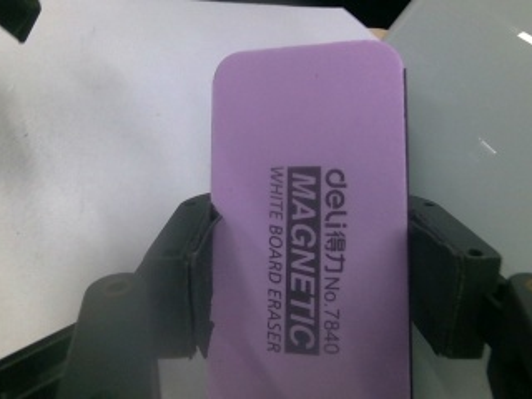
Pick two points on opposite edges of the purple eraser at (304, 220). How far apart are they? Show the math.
Physical span ≈ 4.0 cm
Opposite edges: (221, 220), (406, 220)
Span in the image = 406 - 221 = 185 px
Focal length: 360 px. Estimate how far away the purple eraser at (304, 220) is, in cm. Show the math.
Depth = focal length × physical span / span in the image = 360 × 4.0 / 185 = 7.8 cm
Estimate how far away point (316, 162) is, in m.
0.079
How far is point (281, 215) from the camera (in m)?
0.079
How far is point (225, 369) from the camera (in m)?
0.080
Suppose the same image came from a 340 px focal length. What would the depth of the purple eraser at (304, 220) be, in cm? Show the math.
Depth = focal length × physical span / span in the image = 340 × 4.0 / 185 = 7.4 cm
